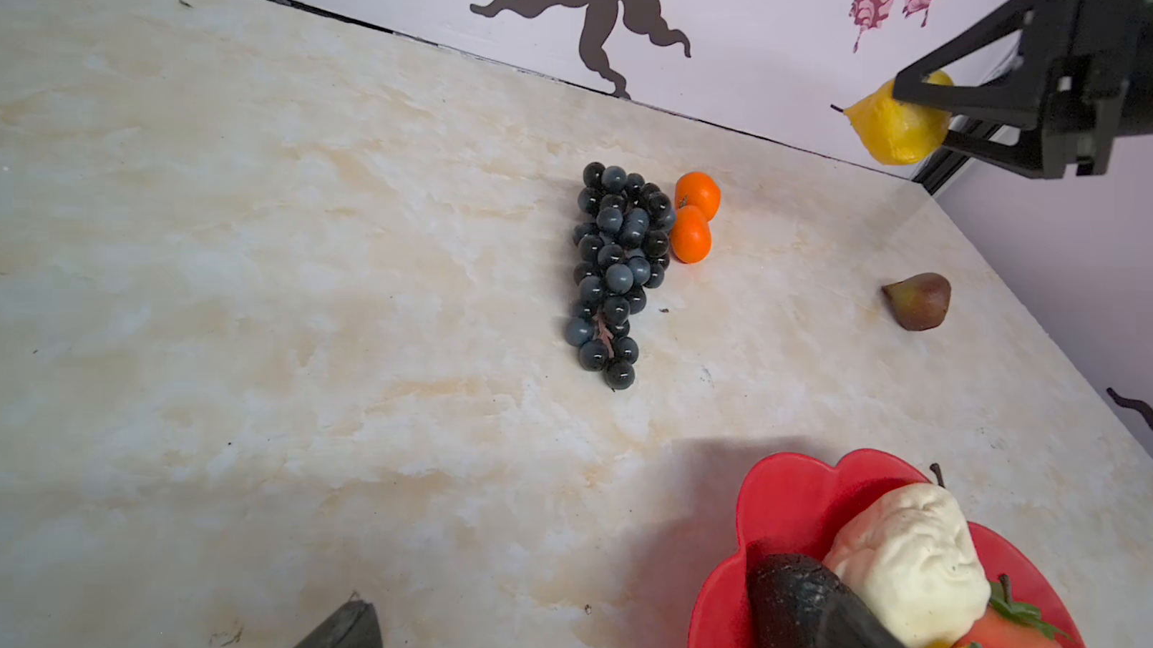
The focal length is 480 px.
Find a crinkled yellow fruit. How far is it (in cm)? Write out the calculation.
Location: (898, 129)
Edge pixels: (879, 87), (925, 157)
Span in the image = sqrt((925 - 879)^2 + (157 - 87)^2) = 84 px
True span ≈ 5.1 cm
Depth = focal length * true span / span in the image = 480 * 5.1 / 84 = 29.1 cm
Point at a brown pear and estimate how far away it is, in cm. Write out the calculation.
Location: (917, 298)
Edge pixels: (912, 277), (930, 328)
Span in the image = sqrt((930 - 912)^2 + (328 - 277)^2) = 54 px
True span ≈ 4.9 cm
Depth = focal length * true span / span in the image = 480 * 4.9 / 54 = 43.6 cm
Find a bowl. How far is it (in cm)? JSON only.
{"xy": [798, 495], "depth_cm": 26.3}
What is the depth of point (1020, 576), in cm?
27.5
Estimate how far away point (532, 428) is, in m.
0.269
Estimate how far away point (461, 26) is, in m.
0.486
